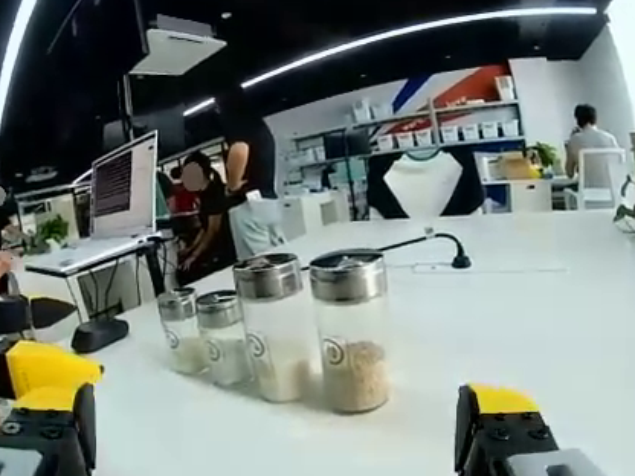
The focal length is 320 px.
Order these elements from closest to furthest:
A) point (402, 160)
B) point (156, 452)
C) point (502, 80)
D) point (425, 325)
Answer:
point (156, 452) < point (425, 325) < point (402, 160) < point (502, 80)

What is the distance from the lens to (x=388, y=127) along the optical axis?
202.43 inches

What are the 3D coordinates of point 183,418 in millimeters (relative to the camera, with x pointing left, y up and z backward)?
(111, -157, -228)

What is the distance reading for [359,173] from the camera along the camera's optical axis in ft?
13.56

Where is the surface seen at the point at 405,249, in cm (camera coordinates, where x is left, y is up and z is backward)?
(-20.2, -2.5, -72.1)

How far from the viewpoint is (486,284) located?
17.16 inches

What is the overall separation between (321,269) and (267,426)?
13.2 cm

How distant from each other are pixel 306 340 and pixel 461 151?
3.766ft

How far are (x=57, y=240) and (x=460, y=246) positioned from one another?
10.180 feet

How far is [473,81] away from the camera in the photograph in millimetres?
4305

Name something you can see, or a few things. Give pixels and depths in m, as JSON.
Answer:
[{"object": "short bottles", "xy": [177, 331], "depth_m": 0.293}]

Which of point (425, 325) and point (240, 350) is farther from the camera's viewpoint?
point (425, 325)

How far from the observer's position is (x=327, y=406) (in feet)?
0.79

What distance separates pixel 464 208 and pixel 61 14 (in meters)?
3.34

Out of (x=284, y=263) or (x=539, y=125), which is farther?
(x=539, y=125)

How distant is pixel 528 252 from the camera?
1.761 ft

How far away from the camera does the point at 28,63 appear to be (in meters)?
1.94

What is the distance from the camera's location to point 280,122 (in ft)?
20.03
